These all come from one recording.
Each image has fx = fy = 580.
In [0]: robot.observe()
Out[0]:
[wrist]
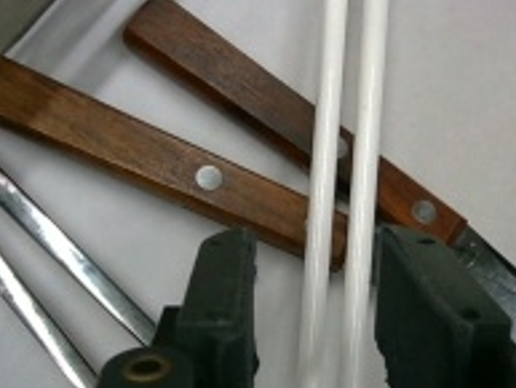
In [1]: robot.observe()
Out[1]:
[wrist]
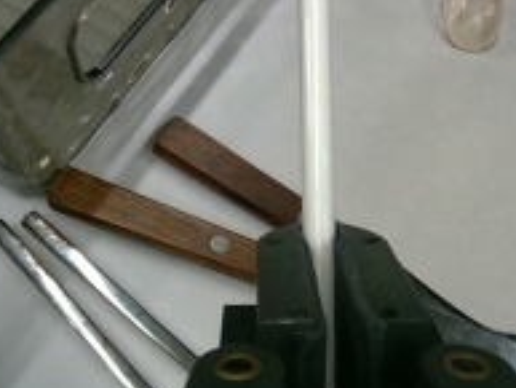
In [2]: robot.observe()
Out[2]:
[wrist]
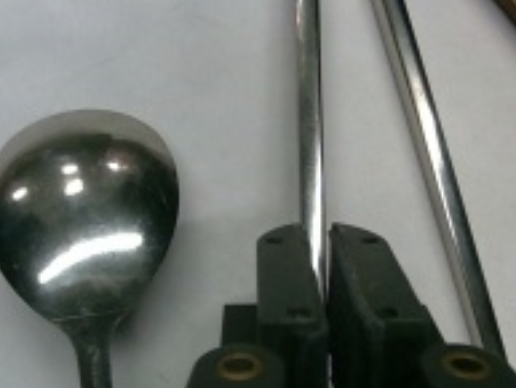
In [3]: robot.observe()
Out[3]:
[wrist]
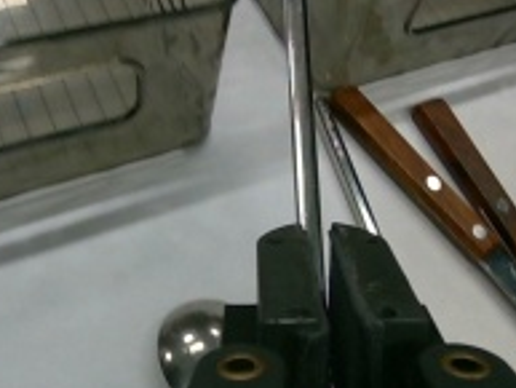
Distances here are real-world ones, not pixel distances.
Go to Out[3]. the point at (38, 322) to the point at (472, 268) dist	170 millimetres
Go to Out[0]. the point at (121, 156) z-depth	137 millimetres
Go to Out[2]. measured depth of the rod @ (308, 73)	138 millimetres
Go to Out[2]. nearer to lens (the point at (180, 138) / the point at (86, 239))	the point at (86, 239)
